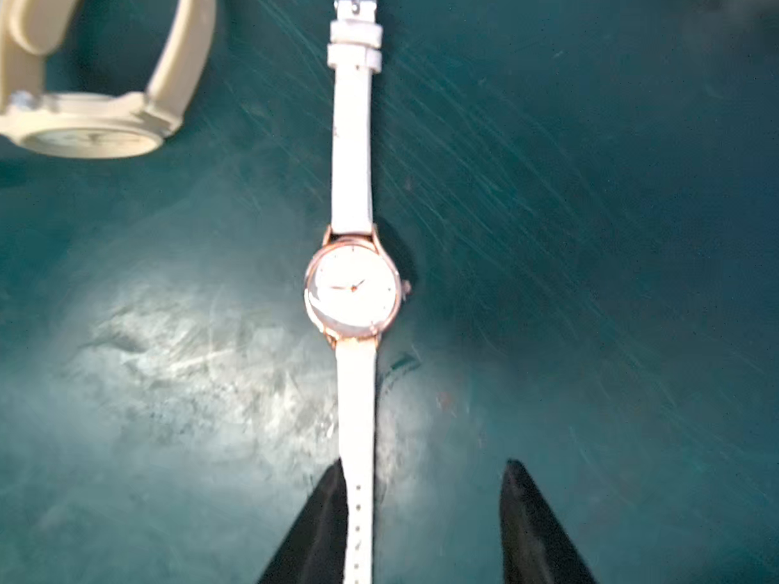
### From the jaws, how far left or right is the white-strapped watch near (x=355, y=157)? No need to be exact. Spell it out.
left by two centimetres

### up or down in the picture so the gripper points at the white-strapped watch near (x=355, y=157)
up

